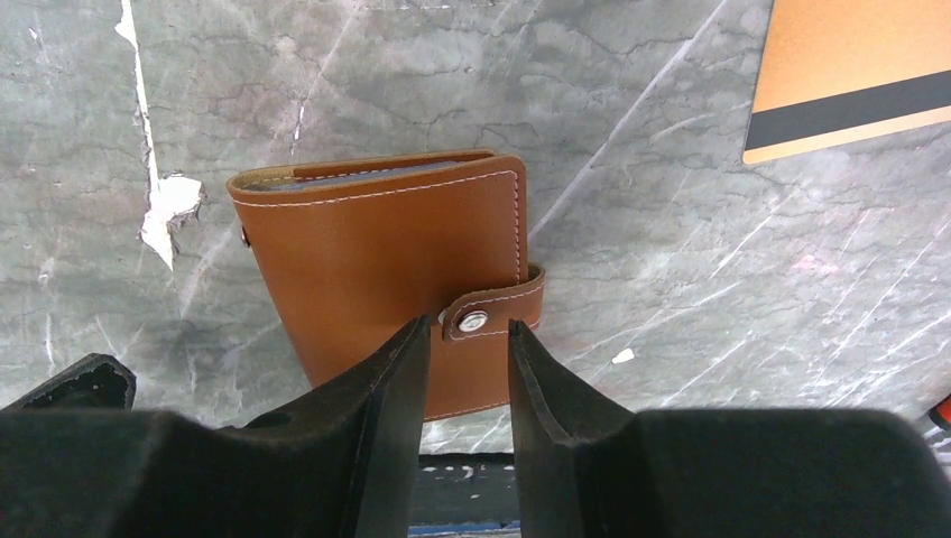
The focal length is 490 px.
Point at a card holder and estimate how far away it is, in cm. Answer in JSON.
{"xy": [387, 238], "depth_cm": 13.0}
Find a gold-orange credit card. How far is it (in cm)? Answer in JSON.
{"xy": [853, 84], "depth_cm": 14.8}
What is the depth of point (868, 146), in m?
0.16
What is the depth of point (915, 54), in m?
0.15
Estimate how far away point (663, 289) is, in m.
0.19
